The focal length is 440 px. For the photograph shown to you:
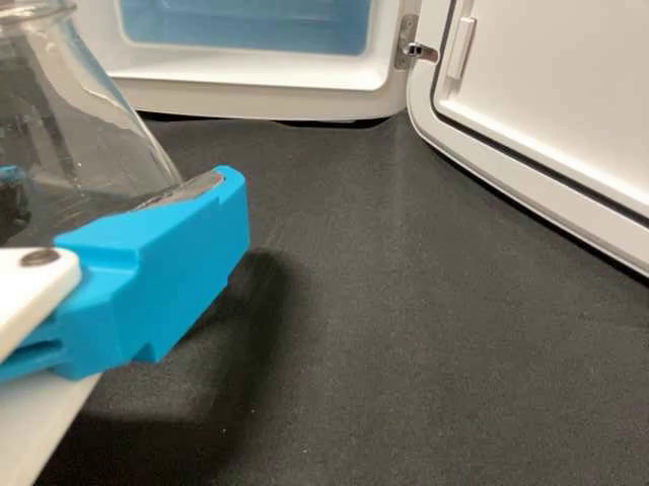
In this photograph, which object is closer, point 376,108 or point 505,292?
point 505,292

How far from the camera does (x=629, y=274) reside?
0.222 meters

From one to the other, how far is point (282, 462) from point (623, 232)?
0.191m

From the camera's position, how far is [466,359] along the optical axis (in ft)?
0.579

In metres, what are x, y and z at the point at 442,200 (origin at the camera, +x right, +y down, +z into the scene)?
(0.073, -0.026, 0.265)

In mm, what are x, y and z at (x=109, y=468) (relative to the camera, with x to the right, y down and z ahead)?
(-65, 69, 137)

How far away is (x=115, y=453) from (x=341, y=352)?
8.4 cm

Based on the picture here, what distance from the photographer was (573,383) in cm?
17.1

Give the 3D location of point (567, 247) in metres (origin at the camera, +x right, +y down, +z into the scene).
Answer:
(0.131, 0.002, 0.237)

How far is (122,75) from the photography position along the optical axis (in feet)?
1.040

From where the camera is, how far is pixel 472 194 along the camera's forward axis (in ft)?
0.897

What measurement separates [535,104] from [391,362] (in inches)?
6.55

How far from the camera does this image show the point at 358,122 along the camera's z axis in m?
0.348

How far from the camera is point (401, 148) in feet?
1.034

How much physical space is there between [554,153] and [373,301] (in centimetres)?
13.2

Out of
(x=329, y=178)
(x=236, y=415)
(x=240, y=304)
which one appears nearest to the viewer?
(x=236, y=415)

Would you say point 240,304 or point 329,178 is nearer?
point 240,304

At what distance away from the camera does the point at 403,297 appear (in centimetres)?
20.1

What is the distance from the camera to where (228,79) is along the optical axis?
324 millimetres

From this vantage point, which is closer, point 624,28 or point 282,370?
point 282,370

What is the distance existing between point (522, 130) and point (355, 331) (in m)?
0.158

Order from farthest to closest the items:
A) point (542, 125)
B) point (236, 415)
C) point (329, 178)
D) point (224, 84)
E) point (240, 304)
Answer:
point (224, 84), point (329, 178), point (542, 125), point (240, 304), point (236, 415)

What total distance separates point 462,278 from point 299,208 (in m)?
0.096
